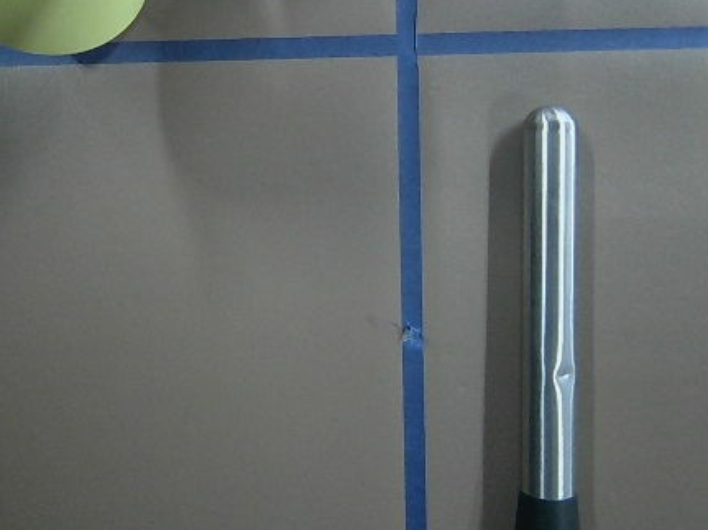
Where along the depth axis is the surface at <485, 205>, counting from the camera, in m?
About 0.352m
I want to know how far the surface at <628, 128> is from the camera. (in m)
About 0.351m
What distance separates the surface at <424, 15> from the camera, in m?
About 0.342m
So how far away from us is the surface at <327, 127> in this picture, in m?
About 0.345m
